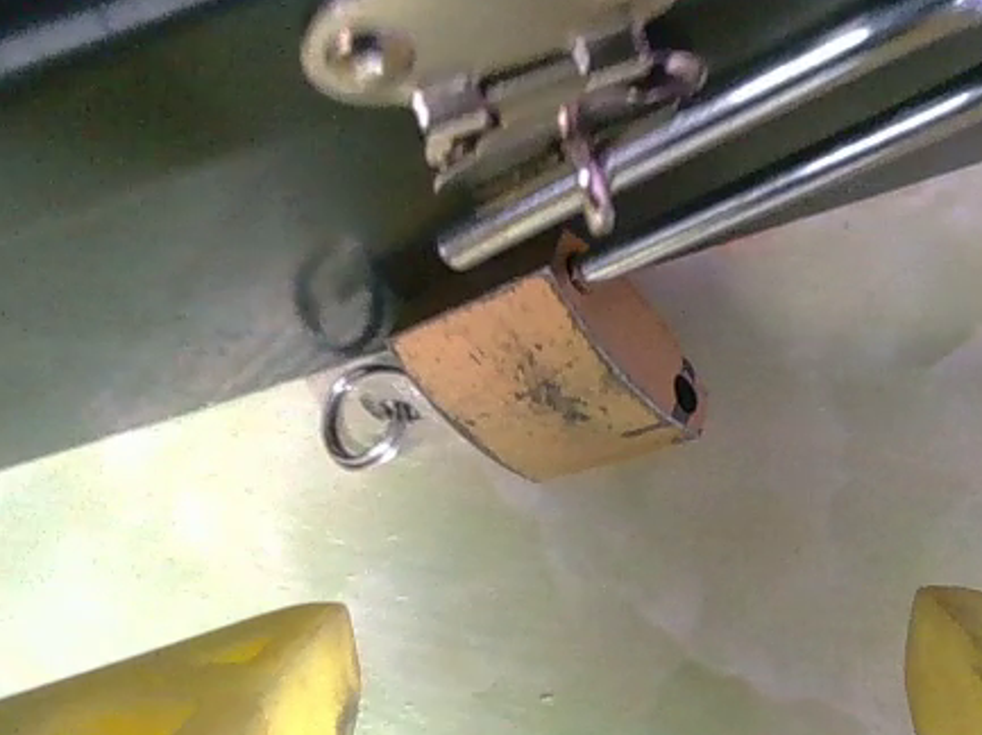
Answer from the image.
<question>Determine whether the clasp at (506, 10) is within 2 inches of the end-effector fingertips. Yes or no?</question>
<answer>no</answer>
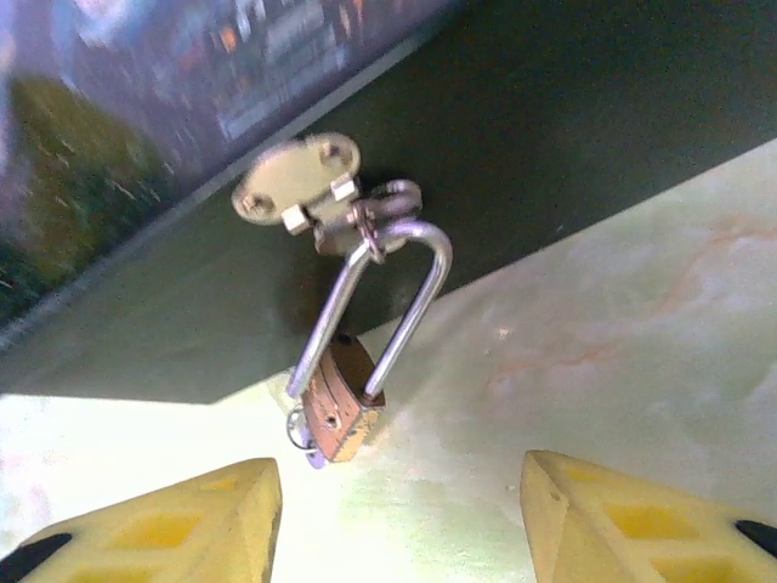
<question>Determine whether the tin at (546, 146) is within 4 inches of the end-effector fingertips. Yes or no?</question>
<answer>yes</answer>
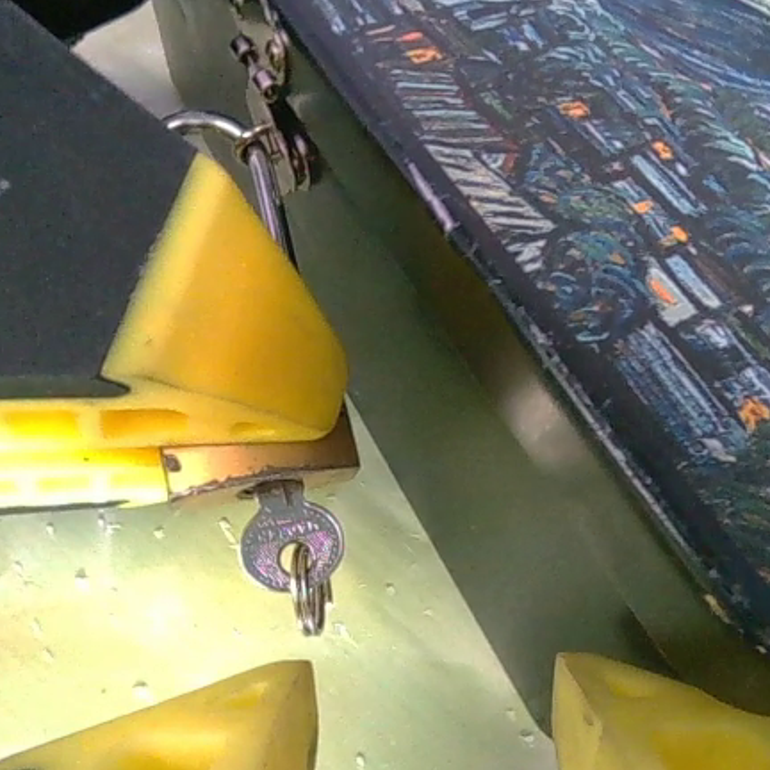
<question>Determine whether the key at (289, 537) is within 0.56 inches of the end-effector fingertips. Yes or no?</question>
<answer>no</answer>
